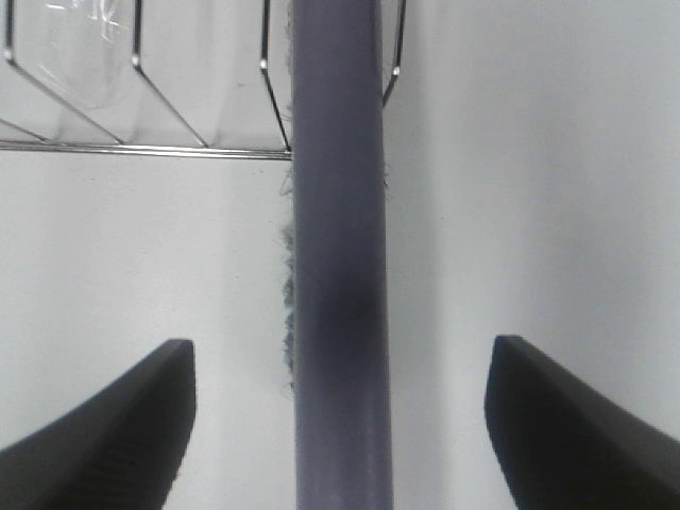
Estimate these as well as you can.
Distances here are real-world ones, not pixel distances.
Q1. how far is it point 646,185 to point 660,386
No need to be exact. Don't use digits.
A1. eleven centimetres

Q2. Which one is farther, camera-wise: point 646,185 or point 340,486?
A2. point 646,185

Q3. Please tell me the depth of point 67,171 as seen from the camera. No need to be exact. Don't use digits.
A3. twenty-seven centimetres

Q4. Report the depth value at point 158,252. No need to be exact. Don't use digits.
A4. twenty-seven centimetres

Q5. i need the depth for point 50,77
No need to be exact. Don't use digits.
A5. twenty-seven centimetres

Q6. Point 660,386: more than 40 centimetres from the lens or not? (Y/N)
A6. N

